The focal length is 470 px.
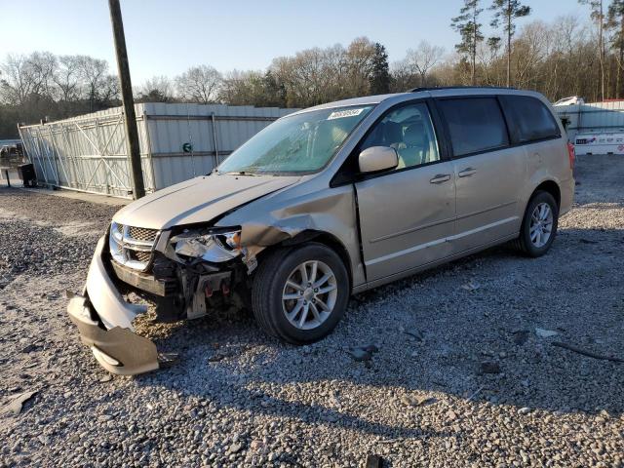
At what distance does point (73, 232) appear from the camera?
9.81 metres

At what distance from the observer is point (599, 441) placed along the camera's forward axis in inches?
96.0

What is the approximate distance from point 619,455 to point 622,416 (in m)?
0.37

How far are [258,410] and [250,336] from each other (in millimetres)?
1022

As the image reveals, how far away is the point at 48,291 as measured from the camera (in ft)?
18.3

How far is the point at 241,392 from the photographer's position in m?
3.08

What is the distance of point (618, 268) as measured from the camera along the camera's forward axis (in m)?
5.22

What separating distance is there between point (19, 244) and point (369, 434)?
8181 mm

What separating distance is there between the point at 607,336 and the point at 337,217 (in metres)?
2.26

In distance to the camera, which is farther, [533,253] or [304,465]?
[533,253]

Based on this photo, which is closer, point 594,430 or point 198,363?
point 594,430

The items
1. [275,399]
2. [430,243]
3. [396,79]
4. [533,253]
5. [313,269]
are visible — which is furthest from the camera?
[396,79]

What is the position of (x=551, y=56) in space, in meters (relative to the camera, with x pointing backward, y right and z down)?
(-50.78, 25.89, -19.25)

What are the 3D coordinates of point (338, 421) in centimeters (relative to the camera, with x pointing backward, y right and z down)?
(-274, 16, 110)

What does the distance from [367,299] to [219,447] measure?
2326 mm

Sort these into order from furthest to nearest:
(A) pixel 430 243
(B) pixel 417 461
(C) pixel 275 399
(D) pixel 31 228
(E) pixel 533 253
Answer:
(D) pixel 31 228 → (E) pixel 533 253 → (A) pixel 430 243 → (C) pixel 275 399 → (B) pixel 417 461

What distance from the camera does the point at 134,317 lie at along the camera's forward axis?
3281 mm

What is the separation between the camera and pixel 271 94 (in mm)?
62281

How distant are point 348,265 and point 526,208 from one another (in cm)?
280

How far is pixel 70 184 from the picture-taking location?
2138cm

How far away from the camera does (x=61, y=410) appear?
9.79 feet

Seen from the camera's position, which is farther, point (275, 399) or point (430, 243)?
point (430, 243)

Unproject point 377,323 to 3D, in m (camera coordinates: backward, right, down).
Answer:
(-4.04, 0.57, 0.77)
